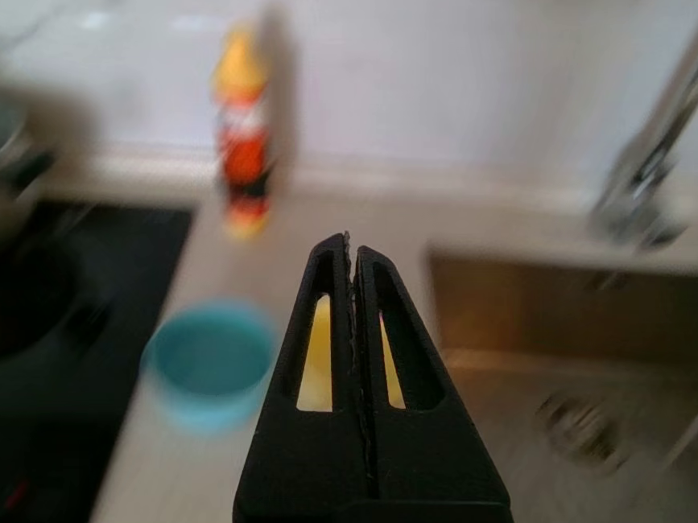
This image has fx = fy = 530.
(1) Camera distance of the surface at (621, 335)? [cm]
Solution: I'd estimate 79.3 centimeters.
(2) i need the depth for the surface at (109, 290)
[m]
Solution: Depth: 0.551 meters.
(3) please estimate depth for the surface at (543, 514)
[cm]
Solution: Somewhere near 67.1 centimeters.
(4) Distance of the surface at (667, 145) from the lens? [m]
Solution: The depth is 0.641 meters.
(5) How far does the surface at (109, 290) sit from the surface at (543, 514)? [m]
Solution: Best guess: 0.591 meters.
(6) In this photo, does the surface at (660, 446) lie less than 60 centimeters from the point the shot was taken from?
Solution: No.
